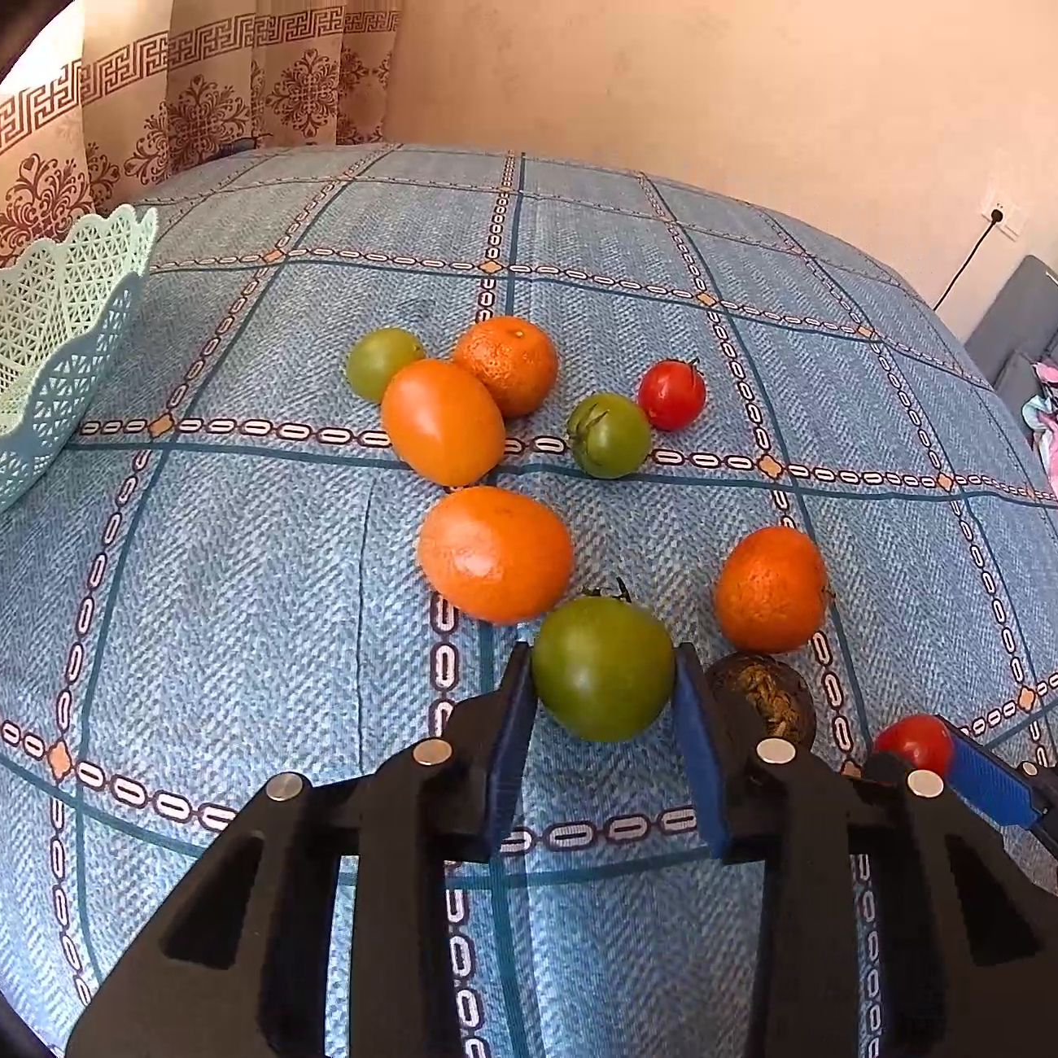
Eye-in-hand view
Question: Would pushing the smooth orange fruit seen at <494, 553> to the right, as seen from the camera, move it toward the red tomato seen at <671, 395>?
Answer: yes

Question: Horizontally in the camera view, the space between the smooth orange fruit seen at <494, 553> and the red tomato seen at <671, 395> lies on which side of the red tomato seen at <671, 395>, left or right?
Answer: left

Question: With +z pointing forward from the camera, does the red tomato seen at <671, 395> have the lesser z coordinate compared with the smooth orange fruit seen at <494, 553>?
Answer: no

